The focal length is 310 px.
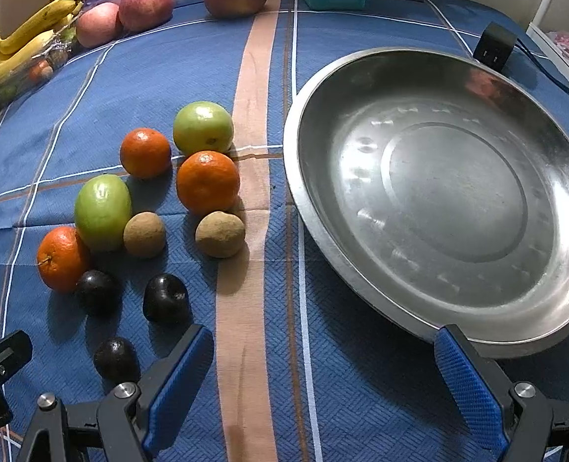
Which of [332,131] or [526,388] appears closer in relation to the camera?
[526,388]

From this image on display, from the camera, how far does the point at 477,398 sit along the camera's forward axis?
6.3 centimetres

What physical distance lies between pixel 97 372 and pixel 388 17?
1.423 ft

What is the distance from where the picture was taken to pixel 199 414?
0.129m

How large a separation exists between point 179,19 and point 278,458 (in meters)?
0.454

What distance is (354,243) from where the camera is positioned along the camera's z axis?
0.526 ft

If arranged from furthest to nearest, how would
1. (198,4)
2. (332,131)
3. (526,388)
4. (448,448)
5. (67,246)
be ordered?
(198,4)
(332,131)
(67,246)
(448,448)
(526,388)

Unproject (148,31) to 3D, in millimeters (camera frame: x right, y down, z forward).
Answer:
(-182, -254, 300)

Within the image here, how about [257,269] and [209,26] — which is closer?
[257,269]

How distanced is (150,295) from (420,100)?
23.4 centimetres

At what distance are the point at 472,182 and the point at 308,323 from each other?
14.5 centimetres

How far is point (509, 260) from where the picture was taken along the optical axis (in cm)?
15.2

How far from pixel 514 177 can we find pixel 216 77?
0.253m

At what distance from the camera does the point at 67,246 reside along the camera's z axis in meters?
0.145

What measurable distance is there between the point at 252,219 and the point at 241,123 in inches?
3.06

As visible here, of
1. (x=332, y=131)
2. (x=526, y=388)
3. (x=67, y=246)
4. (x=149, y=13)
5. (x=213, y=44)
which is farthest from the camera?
(x=149, y=13)

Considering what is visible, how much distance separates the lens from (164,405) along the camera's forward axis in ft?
0.220

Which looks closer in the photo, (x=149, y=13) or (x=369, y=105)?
(x=369, y=105)

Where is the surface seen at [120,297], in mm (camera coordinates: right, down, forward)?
(-97, 37, 157)

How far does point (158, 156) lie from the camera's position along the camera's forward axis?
0.581ft

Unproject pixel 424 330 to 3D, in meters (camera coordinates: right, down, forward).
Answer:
(0.057, 0.041, 0.110)

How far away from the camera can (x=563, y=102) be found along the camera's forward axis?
0.737 ft

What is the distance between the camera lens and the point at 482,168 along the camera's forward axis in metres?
0.183
